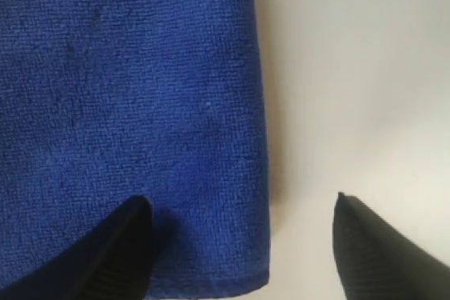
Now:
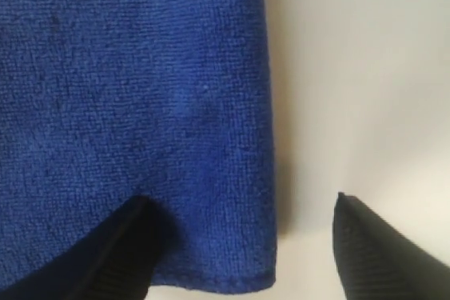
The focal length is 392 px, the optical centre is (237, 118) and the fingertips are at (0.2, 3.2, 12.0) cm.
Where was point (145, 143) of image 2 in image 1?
[150, 156]
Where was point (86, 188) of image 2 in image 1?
[98, 197]
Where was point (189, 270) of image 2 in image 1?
[194, 280]
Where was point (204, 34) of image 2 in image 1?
[206, 57]
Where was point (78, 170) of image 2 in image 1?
[90, 181]
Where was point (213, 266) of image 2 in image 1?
[221, 272]
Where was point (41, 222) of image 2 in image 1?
[56, 230]
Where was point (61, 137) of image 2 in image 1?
[76, 151]
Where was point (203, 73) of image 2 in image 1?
[206, 91]
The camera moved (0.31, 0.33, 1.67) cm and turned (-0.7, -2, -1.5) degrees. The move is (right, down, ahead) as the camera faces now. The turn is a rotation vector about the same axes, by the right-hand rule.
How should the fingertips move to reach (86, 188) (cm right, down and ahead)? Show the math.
Same point in image 1: (98, 197)
Lens distortion: small
Corrected for the turn = (98, 197) rotated by (0.7, 2, 1.5) degrees = (112, 188)
Disparity in x = 112 - 86 = 26 px
Pixels from centre = 112 - 237 = -125 px
Depth = (focal length * move right - pixels from centre * move ahead) / disparity = (392 * 0.31 - (-125) * 1.67) / 26 = (121.52 - (-208.75)) / 26 = 330.27 / 26 = 12.7 cm
Right of the camera = (x - centre x) * depth / focal length = (86 - 237) * 12.7 / 392 = -4.9 cm
Down from the camera = (y - centre y) * depth / focal length = (188 - 118) * 12.7 / 392 = 2.3 cm
From the fingertips = (right, down, depth) - fingertips = (-4.9, 2.3, 12.7) - (0.2, 3.2, 12.0) = (-5.1, -0.9, 0.7) cm
Between the fingers? no
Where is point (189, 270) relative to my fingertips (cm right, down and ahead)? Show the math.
Same point in image 1: (194, 280)
Lens distortion: small
Corrected for the turn = (194, 280) rotated by (0.7, 2, 1.5) degrees = (204, 273)
Disparity in x = 204 - 189 = 15 px
Pixels from centre = 204 - 237 = -33 px
Depth = (focal length * move right - pixels from centre * move ahead) / disparity = (392 * 0.31 - (-33) * 1.67) / 15 = (121.52 - (-55.11)) / 15 = 176.63 / 15 = 11.8 cm
Right of the camera = (x - centre x) * depth / focal length = (189 - 237) * 11.8 / 392 = -1.4 cm
Down from the camera = (y - centre y) * depth / focal length = (270 - 118) * 11.8 / 392 = 4.6 cm
From the fingertips = (right, down, depth) - fingertips = (-1.4, 4.6, 11.8) - (0.2, 3.2, 12.0) = (-1.6, 1.4, -0.2) cm
Between the fingers? maybe
